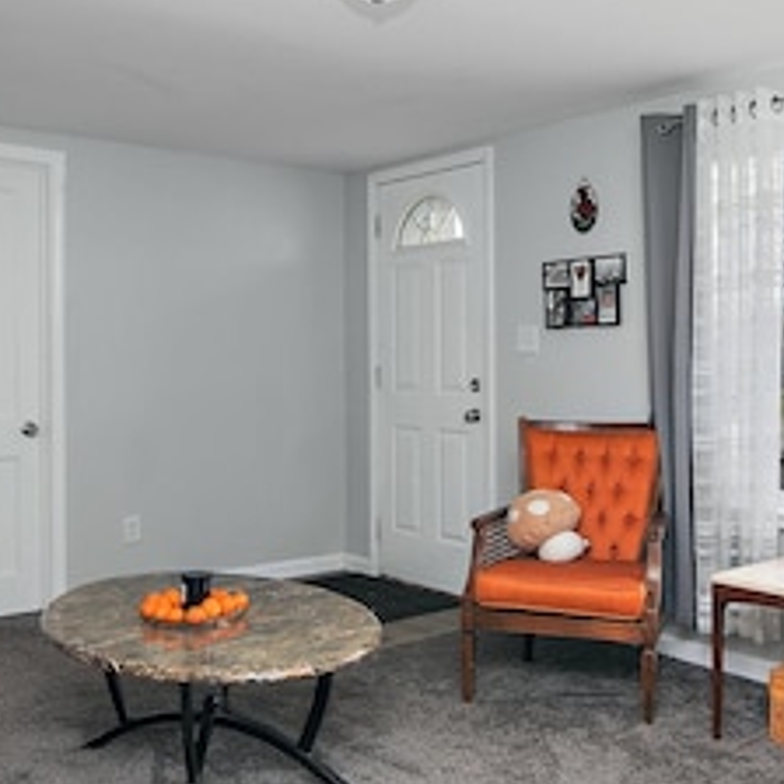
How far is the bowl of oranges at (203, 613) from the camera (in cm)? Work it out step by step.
Edges: (138, 607), (250, 605)
Real span ≈ 30.5 cm
Apparent span = √((250 - 138)² + (607 - 605)²) = 112 px
Focal length ≈ 1070 px
Depth = focal length × real span / apparent span = 1070 × 30.5 / 112 = 291.4 cm
